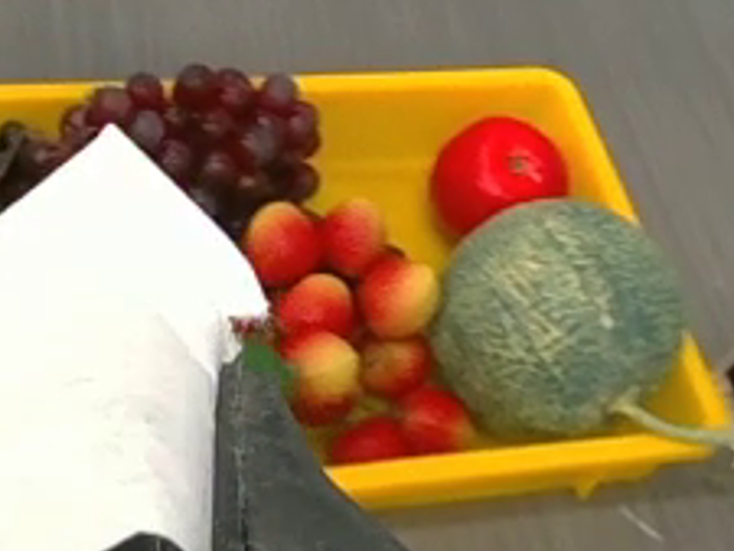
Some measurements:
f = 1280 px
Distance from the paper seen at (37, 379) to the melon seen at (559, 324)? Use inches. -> 18.6
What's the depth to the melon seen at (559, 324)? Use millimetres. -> 569
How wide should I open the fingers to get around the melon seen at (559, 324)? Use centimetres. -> 11.5
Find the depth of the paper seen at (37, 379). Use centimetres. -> 12.8
